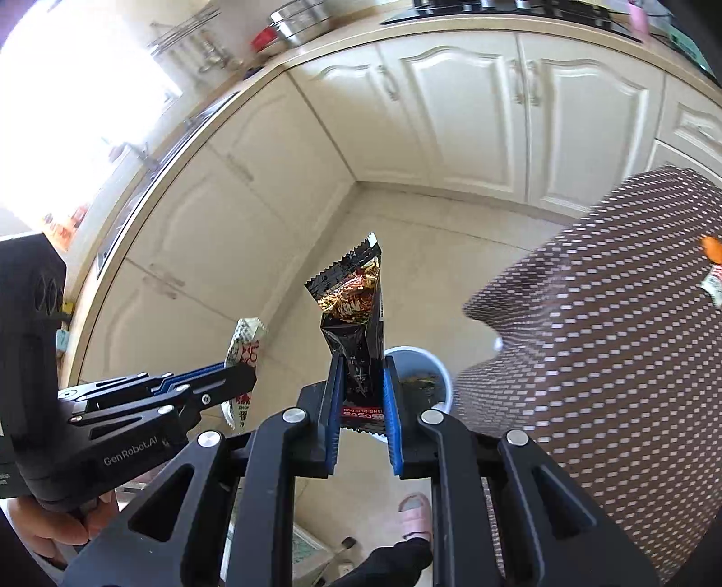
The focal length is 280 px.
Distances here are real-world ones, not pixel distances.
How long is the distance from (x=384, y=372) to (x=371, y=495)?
3.006 feet

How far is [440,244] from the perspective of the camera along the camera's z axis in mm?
1074

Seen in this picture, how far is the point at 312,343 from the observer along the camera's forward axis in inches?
43.79

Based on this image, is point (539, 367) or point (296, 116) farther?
point (296, 116)

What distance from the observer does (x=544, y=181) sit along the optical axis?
0.745m

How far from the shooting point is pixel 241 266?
3.102 feet

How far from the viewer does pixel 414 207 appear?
3.963ft

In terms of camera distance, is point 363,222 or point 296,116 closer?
point 296,116

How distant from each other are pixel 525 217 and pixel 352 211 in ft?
2.685

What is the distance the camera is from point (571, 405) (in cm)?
14.6

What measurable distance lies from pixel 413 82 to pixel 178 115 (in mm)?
1112

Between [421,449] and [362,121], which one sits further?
[362,121]

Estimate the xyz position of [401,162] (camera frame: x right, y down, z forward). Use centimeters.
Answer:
(17.1, -53.9, 106.4)

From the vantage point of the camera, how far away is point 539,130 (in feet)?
1.933

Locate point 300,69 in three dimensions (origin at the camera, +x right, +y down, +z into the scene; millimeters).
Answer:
(-222, -818, 764)

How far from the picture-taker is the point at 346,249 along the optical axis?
1.264 metres

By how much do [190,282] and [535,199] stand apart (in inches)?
48.98

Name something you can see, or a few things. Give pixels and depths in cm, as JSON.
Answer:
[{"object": "black foil snack packet", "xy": [357, 312], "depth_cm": 12.4}]
